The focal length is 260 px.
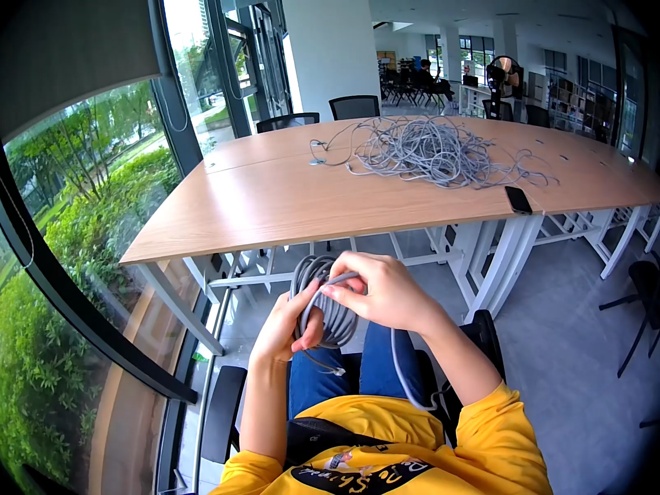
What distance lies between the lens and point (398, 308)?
23.5 centimetres

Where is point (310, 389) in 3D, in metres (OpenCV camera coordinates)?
(-0.044, 0.336, 0.532)

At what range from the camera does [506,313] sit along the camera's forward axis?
1132mm

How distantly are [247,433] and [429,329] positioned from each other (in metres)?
0.277

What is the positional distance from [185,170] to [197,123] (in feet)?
21.972

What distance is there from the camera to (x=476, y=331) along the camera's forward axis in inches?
20.88

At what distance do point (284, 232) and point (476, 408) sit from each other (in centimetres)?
57.4

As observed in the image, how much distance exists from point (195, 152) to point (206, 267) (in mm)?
704

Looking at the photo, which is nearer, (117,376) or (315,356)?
(315,356)

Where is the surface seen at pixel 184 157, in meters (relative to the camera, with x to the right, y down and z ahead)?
(-0.871, -0.541, 1.281)

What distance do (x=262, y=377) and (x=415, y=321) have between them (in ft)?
0.644

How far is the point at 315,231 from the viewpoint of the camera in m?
0.650

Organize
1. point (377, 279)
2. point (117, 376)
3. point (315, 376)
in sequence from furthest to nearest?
point (117, 376), point (315, 376), point (377, 279)

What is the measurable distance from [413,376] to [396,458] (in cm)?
32.9

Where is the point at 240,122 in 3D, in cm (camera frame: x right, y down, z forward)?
(-91.1, -128.7, 227.8)

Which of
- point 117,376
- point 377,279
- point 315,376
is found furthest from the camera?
point 117,376

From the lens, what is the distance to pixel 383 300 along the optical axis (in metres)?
0.237

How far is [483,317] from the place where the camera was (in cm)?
52.1

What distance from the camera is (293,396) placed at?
54.4 cm

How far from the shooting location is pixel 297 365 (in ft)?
1.964

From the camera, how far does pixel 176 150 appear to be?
1.255 meters

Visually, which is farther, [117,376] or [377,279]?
[117,376]

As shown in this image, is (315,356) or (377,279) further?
(315,356)
